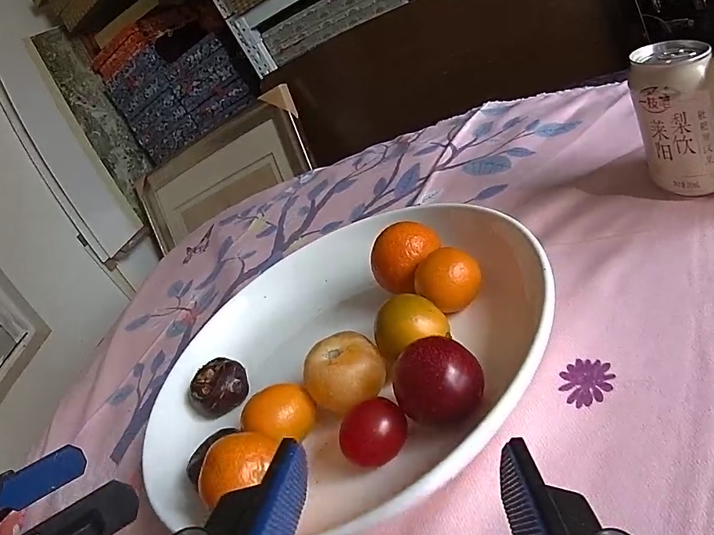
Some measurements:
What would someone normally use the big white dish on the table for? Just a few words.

Holding or serving food

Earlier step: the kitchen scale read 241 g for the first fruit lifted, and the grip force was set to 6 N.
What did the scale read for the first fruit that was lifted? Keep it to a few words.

241 g

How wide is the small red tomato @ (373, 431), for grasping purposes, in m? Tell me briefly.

That'd be about 0.032 metres.

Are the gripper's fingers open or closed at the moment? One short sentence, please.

The gripper is open, with a wide gap between its fingers.

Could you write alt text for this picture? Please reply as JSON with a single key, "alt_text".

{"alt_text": "A white bowl of orange, red and dark round fruits on a pink tablecloth with a tree pattern, with black and blue gripper fingers in the foreground."}

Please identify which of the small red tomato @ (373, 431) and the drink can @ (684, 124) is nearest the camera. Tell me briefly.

The small red tomato, by the look of it.

